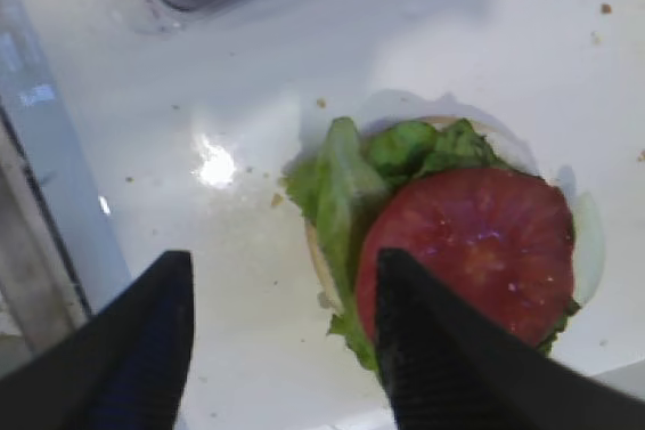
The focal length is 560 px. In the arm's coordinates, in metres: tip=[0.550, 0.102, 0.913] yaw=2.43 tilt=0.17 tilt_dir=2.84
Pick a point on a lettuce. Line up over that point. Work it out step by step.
Lettuce: at (342, 193)
Going straight down, the gripper lands at: (246, 174)
Offset right in the image: about 0.026 m
Offset up in the image: about 0.002 m
Image right, in the arm's axes = (cos(yaw), sin(yaw)) = (cos(2.43), sin(2.43)) = (-0.757, 0.653)
Image up, in the arm's axes = (-sin(yaw), cos(yaw)) = (-0.653, -0.757)
Move = offset right * image right + offset up * image up = 0.026 * (-0.757, 0.653) + 0.002 * (-0.653, -0.757) = (-0.021, 0.015) m
Target = tip + move = (0.550, 0.102) + (-0.021, 0.015) = (0.529, 0.117) m
Length of the move = sqrt((-0.021)^2 + 0.015^2) = 0.026 m
Lined up to begin with (within 0.02 m)? 0.026 >= 0.02, so no
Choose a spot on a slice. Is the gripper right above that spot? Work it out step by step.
Slice: at (467, 251)
Going straight down, the gripper lands at: (246, 174)
Offset right in the image: about 0.063 m
Offset up in the image: about -0.015 m
Image right, in the arm's axes = (cos(yaw), sin(yaw)) = (cos(2.43), sin(2.43)) = (-0.757, 0.653)
Image up, in the arm's axes = (-sin(yaw), cos(yaw)) = (-0.653, -0.757)
Move = offset right * image right + offset up * image up = 0.063 * (-0.757, 0.653) + (-0.015) * (-0.653, -0.757) = (-0.038, 0.052) m
Target = tip + move = (0.550, 0.102) + (-0.038, 0.052) = (0.512, 0.154) m
Length of the move = sqrt((-0.038)^2 + 0.052^2) = 0.064 m
Lined up (within 0.02 m)? 0.064 >= 0.02, so no
